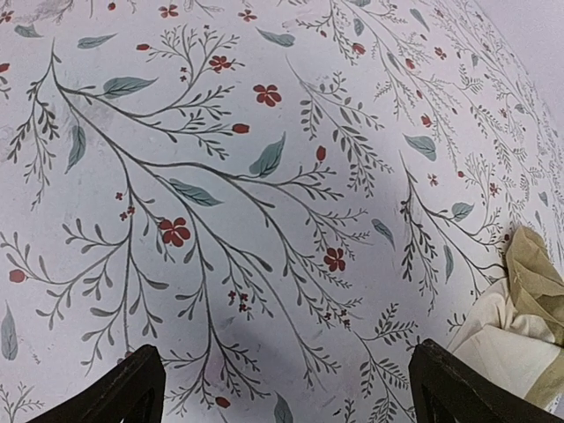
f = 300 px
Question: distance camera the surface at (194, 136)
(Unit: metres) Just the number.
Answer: 0.152

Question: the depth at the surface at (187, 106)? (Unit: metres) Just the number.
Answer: 0.154

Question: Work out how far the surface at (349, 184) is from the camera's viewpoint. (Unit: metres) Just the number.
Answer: 0.177

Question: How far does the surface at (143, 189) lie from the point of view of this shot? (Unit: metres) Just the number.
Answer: 0.139

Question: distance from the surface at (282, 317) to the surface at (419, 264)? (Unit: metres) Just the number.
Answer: 0.100

